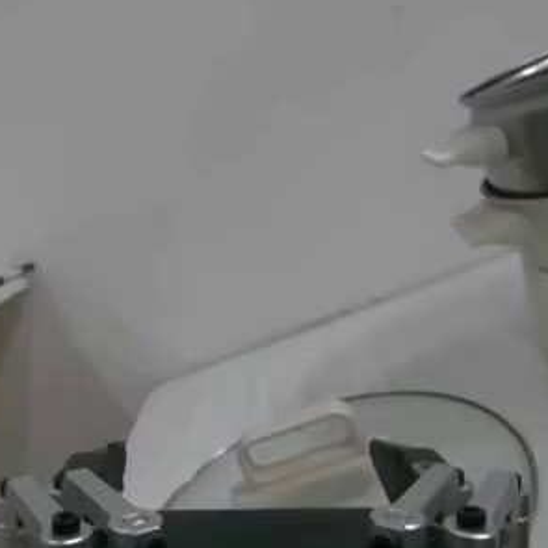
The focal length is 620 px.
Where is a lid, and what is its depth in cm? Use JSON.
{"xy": [305, 465], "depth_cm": 43.0}
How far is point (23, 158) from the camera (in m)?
0.78
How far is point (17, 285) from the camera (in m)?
0.76
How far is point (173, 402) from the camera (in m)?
0.74
